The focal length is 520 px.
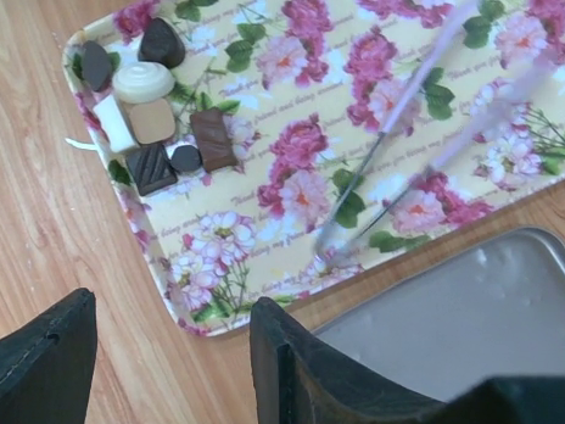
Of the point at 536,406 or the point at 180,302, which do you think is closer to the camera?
the point at 536,406

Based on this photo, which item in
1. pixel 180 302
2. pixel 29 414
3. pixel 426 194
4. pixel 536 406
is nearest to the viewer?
pixel 536 406

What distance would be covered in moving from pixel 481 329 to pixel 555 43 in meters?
0.18

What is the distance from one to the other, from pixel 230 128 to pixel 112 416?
0.20 meters

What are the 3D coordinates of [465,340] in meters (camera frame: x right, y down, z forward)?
(0.108, 0.078, 0.331)

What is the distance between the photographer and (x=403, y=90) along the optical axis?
13.71 inches

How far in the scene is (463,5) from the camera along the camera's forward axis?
36.3 cm

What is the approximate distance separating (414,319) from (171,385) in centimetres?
15.4

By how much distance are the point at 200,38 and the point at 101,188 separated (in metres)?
0.12

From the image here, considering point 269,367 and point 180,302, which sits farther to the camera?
point 180,302

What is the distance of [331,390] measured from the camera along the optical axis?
80mm

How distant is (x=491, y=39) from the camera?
0.36 m

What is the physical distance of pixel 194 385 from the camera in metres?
0.31

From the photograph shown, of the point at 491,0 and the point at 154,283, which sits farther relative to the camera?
the point at 491,0

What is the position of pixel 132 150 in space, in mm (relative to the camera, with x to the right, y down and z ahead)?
(-94, -39, 318)

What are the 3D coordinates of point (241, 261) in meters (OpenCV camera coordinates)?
(-0.026, 0.031, 0.325)

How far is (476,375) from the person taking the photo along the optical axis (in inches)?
12.96

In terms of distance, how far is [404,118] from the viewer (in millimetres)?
347

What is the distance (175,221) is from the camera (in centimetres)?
32.5

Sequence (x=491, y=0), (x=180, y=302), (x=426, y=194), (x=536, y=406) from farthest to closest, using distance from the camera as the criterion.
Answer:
(x=491, y=0) → (x=426, y=194) → (x=180, y=302) → (x=536, y=406)

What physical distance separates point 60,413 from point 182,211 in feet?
0.75

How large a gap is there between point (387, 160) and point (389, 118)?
26mm

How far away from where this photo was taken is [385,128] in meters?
0.34
